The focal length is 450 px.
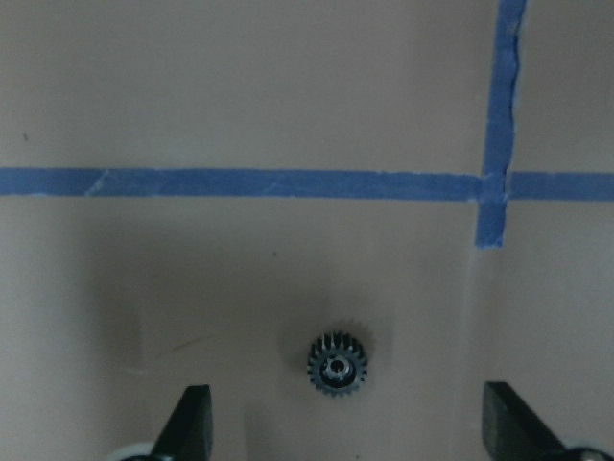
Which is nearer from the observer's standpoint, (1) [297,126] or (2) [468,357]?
(1) [297,126]

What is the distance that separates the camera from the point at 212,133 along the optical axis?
17.0 centimetres

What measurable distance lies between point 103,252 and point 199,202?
0.045 metres

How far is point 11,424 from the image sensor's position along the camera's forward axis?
0.196 meters

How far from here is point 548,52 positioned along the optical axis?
164 mm

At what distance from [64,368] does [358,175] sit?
14.9 cm

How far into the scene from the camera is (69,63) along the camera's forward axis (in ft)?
0.538

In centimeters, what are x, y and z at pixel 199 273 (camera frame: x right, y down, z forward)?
(-4.7, 1.7, 18.3)

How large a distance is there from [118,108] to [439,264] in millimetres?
139

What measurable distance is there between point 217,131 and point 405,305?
0.103m

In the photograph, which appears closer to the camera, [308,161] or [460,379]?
[308,161]

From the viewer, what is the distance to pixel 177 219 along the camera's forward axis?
0.178 m

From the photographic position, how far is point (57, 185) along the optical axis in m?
0.174

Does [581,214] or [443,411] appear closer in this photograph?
[581,214]

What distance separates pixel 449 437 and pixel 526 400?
38mm

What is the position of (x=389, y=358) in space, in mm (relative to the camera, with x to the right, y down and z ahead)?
(32, 54, 193)

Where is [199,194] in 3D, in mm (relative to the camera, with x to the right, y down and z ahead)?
(-45, -15, 176)

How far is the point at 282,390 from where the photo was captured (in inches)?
7.75

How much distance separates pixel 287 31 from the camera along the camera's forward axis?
162 millimetres

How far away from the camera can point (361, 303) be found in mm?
187

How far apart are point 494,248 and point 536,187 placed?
29mm
